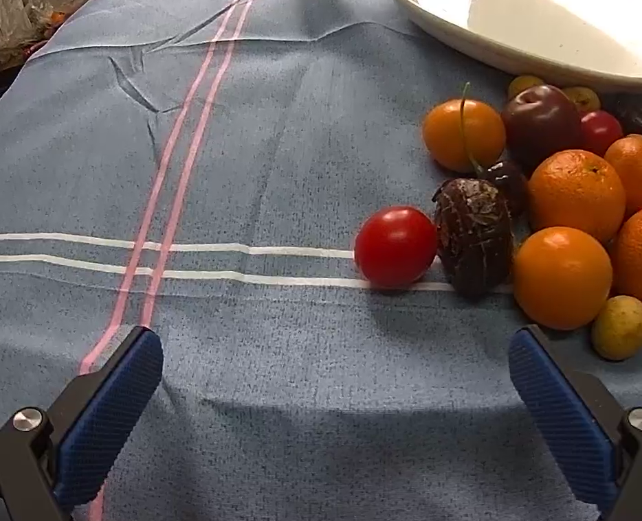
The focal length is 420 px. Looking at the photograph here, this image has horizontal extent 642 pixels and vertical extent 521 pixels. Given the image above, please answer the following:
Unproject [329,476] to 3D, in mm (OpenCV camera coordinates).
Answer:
(2, 65, 115)

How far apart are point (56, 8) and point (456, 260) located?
4.198ft

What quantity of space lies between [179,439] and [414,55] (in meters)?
0.237

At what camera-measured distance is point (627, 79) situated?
0.584ft

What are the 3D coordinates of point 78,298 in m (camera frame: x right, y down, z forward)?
(-0.107, 0.019, 0.164)

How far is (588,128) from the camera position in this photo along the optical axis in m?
0.175

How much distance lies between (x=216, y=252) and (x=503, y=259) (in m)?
0.114

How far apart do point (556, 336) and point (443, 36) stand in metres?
0.184

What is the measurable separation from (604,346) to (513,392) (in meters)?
0.046

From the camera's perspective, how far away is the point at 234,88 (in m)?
0.234

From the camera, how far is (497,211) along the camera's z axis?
13.6cm

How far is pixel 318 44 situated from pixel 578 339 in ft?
0.761

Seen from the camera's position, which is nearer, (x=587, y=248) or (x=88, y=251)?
(x=587, y=248)

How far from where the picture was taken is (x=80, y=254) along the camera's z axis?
176mm

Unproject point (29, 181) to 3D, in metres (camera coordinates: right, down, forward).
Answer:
(-0.169, -0.040, 0.199)

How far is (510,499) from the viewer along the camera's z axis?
0.106m

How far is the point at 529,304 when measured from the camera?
0.138 meters

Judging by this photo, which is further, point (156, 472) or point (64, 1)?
point (64, 1)

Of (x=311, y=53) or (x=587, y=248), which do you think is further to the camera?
(x=311, y=53)

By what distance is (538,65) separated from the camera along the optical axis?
191mm

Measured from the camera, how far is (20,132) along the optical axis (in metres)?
0.220

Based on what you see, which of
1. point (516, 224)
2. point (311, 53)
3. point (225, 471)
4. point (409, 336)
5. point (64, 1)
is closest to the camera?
point (225, 471)

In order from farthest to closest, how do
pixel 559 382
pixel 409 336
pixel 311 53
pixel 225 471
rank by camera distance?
1. pixel 311 53
2. pixel 409 336
3. pixel 225 471
4. pixel 559 382
